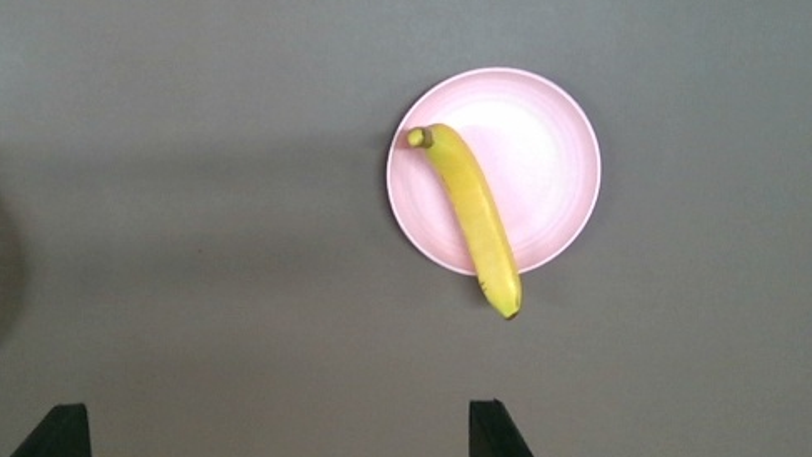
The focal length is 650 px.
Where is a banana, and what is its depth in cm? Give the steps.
Position in the image: (464, 182)
Edges: (429, 125), (519, 304)
Size in the image = √((519 − 429)² + (304 − 125)²) = 200 px
Physical size ≈ 18.1 cm
Depth = focal length × physical size / size in the image = 650 × 18.1 / 200 = 58.8 cm
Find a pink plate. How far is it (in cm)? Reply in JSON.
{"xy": [531, 137], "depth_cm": 61.0}
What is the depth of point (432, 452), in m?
0.669
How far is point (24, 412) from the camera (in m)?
0.702
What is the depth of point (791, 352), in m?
0.624
